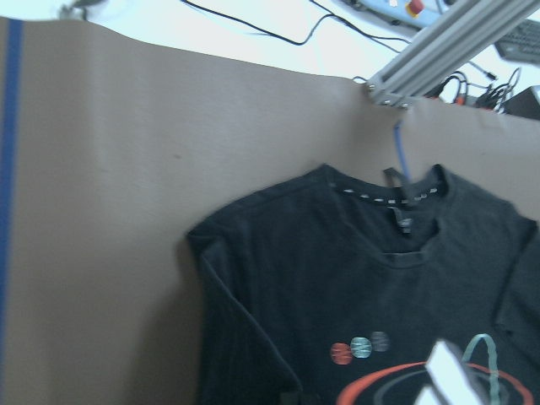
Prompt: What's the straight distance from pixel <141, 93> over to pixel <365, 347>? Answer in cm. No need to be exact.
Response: 30

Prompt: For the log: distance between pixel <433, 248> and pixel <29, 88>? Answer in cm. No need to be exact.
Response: 41

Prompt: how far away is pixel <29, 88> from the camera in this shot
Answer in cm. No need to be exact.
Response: 29

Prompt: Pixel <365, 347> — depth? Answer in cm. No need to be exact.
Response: 35

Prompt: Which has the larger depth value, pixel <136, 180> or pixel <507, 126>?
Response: pixel <507, 126>

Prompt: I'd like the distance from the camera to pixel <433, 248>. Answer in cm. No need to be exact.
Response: 44

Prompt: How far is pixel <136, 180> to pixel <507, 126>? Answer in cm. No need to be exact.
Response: 61

